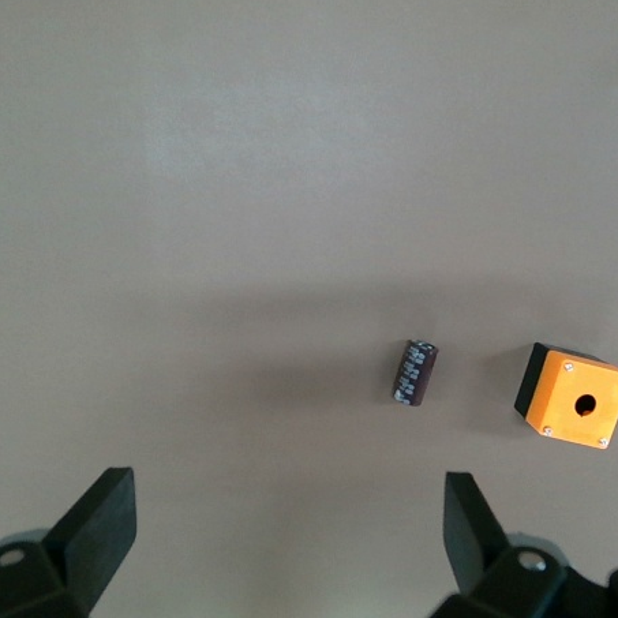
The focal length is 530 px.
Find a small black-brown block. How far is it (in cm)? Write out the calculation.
Position in the image: (415, 370)
Opposite edges: (404, 404), (423, 342)
Apparent size = √((423 - 404)² + (404 - 342)²) = 65 px
Physical size ≈ 6.7 cm
Depth = focal length · physical size / apparent size = 530 · 6.7 / 65 = 54.6 cm
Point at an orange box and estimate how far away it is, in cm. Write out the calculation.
Position in the image: (573, 394)
Opposite edges: (558, 439), (585, 356)
Apparent size = √((585 - 558)² + (439 - 356)²) = 87 px
Physical size ≈ 8.4 cm
Depth = focal length · physical size / apparent size = 530 · 8.4 / 87 = 51.2 cm
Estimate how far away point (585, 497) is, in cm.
59.0
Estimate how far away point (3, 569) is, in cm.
10.2
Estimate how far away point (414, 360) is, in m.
0.528
